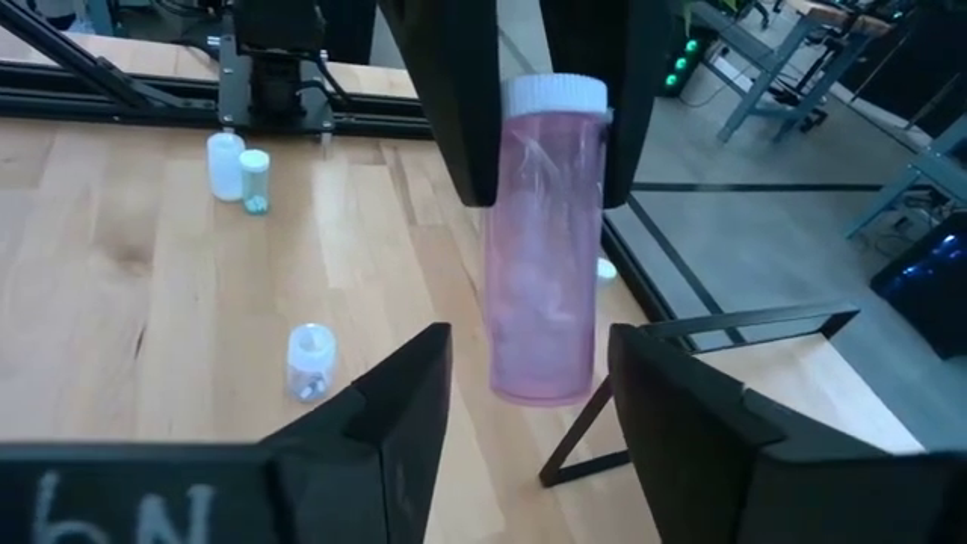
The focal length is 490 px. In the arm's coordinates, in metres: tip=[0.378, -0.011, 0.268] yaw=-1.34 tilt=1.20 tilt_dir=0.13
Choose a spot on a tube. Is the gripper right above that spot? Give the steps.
Tube: at (541, 250)
Where the gripper would land: (530, 350)
Offset right in the image ≈ -0.007 m (measured parallel to the ground, though from here the point appears right of the landing spot)
Offset up in the image ≈ 0.003 m
Image right, in the arm's axes = (cos(yaw), sin(yaw)) = (cos(-1.34), sin(-1.34)) = (0.229, -0.973)
Image up, in the arm's axes = (-sin(yaw), cos(yaw)) = (0.973, 0.229)
Move = offset right · image right + offset up · image up = -0.007 · (0.229, -0.973) + 0.003 · (0.973, 0.229) = (0.001, 0.007) m
Goal = tip + move = (0.378, -0.011) + (0.001, 0.007) = (0.379, -0.004) m
Length of the move = √(0.001² + 0.007²) = 0.007 m
Lined up (within 0.02 m)? 0.007 < 0.02, so yes
